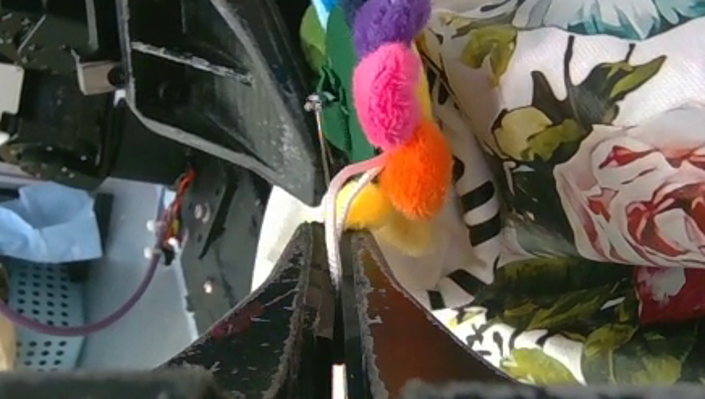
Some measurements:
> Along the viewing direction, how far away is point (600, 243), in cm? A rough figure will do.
13
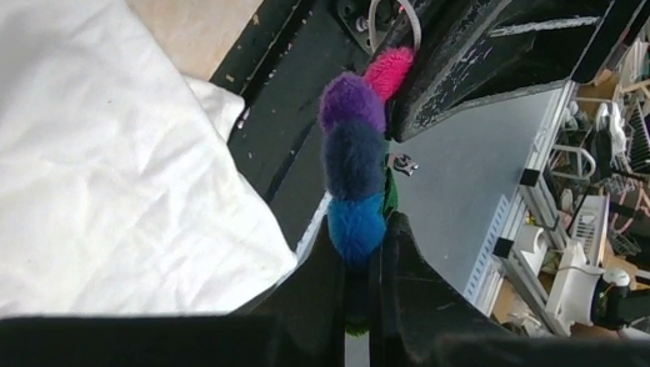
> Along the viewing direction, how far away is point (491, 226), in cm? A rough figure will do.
78
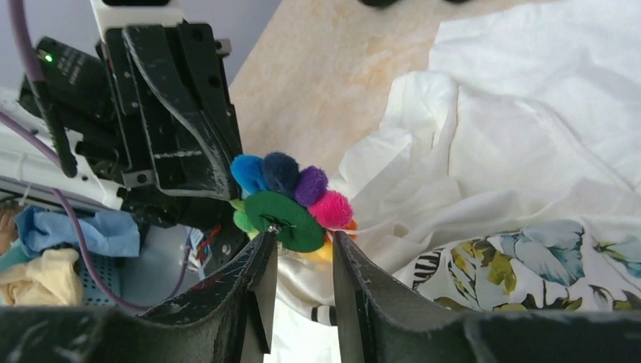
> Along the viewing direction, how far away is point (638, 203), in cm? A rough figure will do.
18
